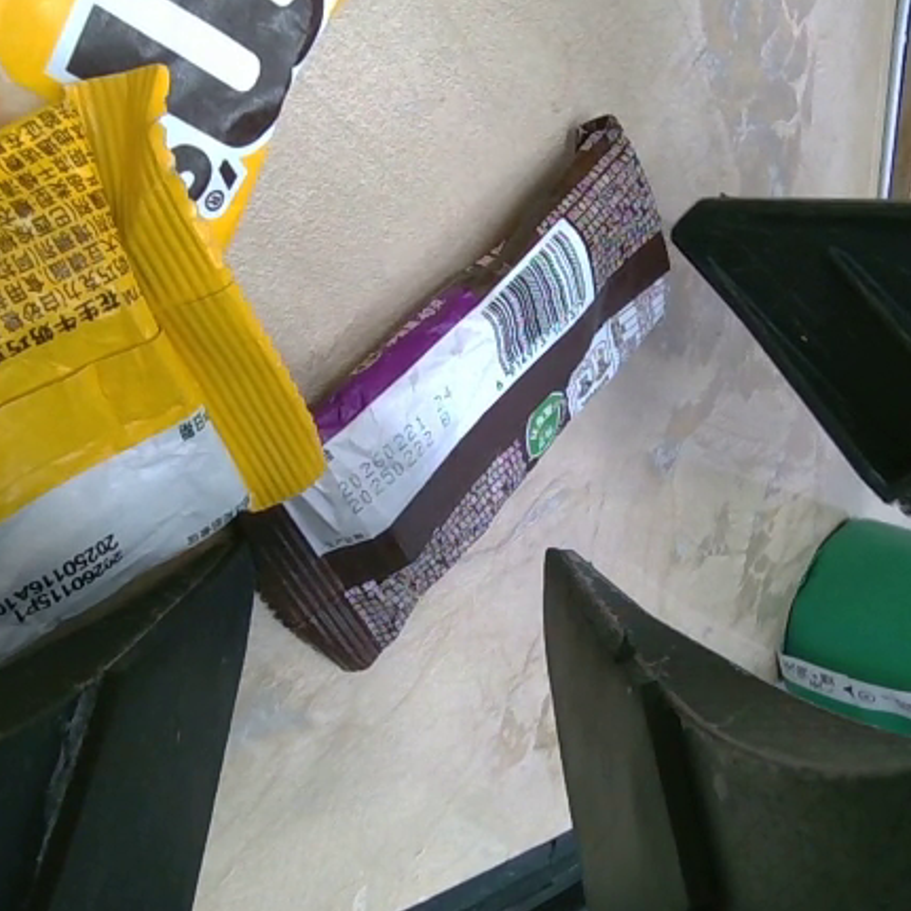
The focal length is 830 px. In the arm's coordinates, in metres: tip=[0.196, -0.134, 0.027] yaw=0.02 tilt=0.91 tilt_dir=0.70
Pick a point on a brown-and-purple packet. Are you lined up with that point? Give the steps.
Brown-and-purple packet: pixel (455, 408)
Going straight down, the gripper lands at: (355, 545)
Error right in the picture ≈ 0.024 m
Error up in the picture ≈ 0.022 m
Picture right, in the arm's axes = (cos(yaw), sin(yaw)) = (cos(0.02), sin(0.02)) = (1.000, 0.020)
Picture up, in the arm's axes = (-sin(yaw), cos(yaw)) = (-0.020, 1.000)
Move = error right × picture right + error up × picture up = 0.024 × (1.000, 0.020) + 0.022 × (-0.020, 1.000) = (0.024, 0.022) m
Goal = tip + move = (0.196, -0.134) + (0.024, 0.022) = (0.220, -0.112) m
Length of the move = √(0.024² + 0.022²) = 0.033 m
Lined up (within 0.02 m)? 0.033 ≥ 0.02, so no
